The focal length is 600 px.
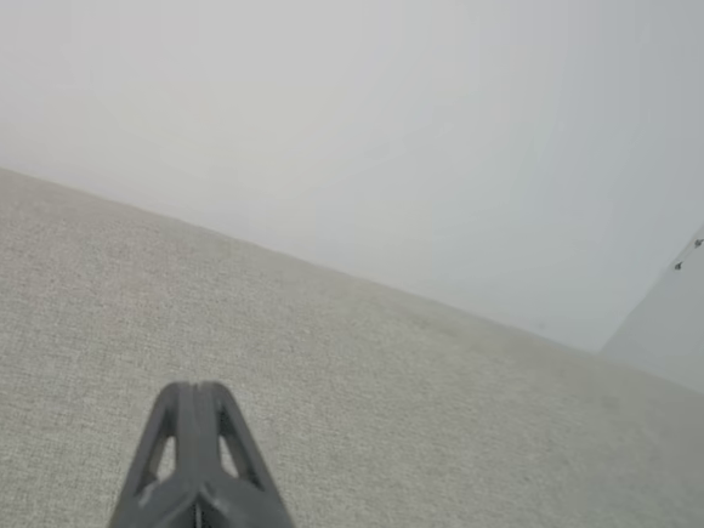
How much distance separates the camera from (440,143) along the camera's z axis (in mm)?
736

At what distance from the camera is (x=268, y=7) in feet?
2.018

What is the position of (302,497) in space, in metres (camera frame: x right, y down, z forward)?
(-0.021, 0.106, 0.270)

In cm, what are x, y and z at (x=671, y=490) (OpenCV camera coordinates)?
(20.4, 14.9, 43.5)

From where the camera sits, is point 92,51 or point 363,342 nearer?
point 363,342

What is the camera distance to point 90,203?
0.461 m

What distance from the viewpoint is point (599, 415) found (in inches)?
19.20

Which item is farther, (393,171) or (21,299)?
(393,171)

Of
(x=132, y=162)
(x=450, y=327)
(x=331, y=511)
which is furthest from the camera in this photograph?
(x=132, y=162)

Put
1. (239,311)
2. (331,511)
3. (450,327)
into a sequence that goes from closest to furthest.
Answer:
1. (331,511)
2. (239,311)
3. (450,327)

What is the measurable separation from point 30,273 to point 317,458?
0.645 feet

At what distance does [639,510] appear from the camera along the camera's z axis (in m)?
0.395

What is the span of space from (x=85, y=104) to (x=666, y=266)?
2.515 ft

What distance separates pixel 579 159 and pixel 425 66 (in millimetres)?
230

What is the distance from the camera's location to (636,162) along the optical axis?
0.813 meters

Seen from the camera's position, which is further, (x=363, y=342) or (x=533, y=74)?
(x=533, y=74)

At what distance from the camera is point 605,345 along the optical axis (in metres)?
0.940

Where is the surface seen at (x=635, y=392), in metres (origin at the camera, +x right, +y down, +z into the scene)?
(0.237, 0.111, 0.575)

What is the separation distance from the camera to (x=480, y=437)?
1.248 feet

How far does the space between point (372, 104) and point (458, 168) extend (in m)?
0.133

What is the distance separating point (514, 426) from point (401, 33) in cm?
43.0

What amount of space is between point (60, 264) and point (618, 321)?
2.616 feet

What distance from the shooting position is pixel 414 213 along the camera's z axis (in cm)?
76.9
